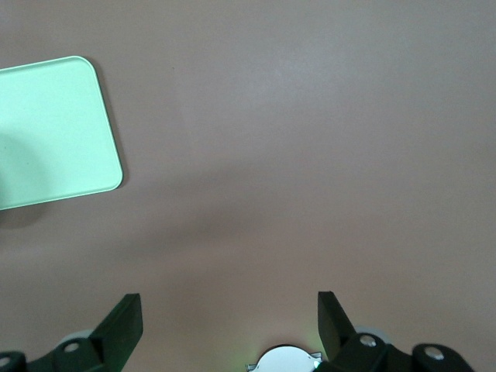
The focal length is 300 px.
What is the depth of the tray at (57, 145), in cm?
58.5
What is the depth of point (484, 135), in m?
0.605
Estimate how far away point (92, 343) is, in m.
0.111
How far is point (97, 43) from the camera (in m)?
0.565
